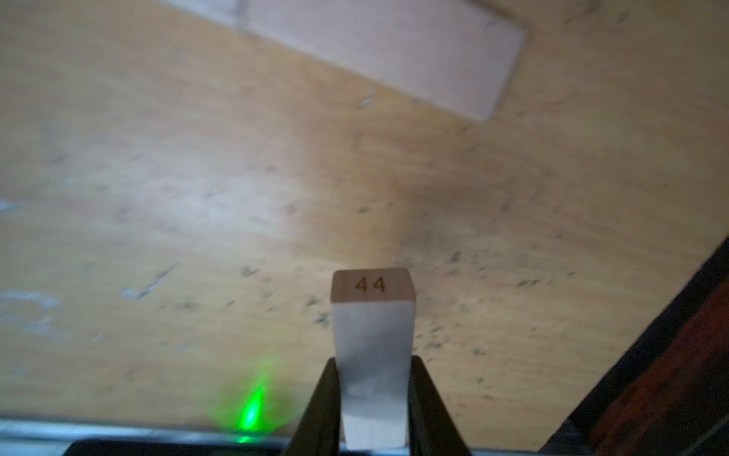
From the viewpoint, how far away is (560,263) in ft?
0.461

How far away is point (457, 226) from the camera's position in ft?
0.410

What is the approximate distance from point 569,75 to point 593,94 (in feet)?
0.048

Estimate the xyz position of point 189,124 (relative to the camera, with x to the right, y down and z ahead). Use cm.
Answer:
(-6.6, -3.6, 9.6)

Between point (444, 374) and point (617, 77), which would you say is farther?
point (444, 374)

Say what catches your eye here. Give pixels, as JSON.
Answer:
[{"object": "pale block", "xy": [373, 315]}]

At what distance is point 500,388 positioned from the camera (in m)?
0.177

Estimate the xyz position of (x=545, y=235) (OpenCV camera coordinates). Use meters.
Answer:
(0.093, 0.004, 0.132)

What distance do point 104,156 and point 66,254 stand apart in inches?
1.96

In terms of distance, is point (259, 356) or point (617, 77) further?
point (259, 356)

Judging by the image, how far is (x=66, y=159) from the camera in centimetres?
9.7

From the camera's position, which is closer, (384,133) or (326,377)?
(326,377)

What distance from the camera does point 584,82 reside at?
4.15 inches

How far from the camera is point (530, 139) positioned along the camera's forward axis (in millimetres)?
112

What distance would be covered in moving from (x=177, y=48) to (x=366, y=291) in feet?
0.325

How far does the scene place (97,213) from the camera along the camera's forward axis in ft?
0.346

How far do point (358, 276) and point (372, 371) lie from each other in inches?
1.04

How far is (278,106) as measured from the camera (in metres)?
0.097
